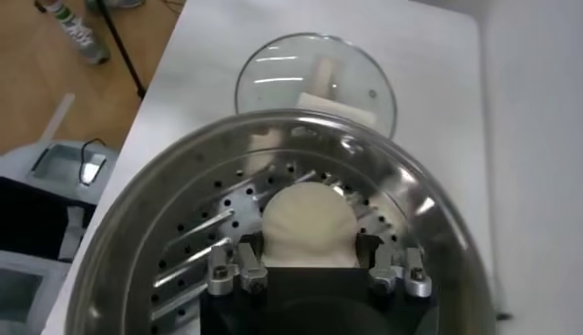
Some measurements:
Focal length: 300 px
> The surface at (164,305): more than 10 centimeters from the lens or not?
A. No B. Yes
B
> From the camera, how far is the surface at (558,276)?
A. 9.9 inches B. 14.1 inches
B
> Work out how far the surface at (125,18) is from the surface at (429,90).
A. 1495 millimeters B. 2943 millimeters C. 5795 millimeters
A
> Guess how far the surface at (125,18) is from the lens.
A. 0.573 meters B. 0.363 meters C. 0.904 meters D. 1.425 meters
D
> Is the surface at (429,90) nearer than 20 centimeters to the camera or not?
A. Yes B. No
B
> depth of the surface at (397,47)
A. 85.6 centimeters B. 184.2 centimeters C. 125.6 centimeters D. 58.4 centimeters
D
